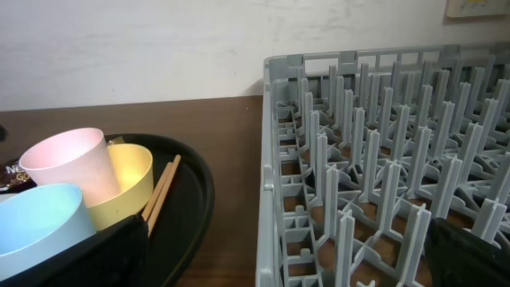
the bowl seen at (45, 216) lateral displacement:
left 21 centimetres
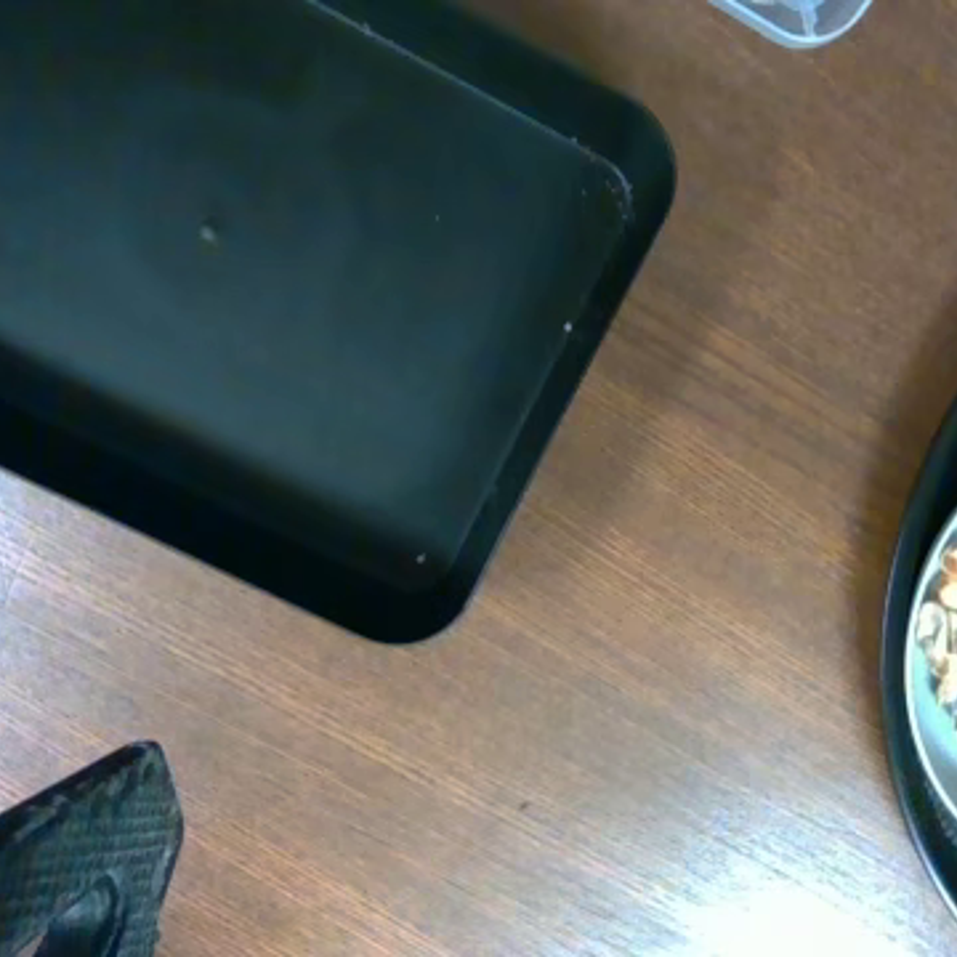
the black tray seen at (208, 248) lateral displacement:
left 14 centimetres
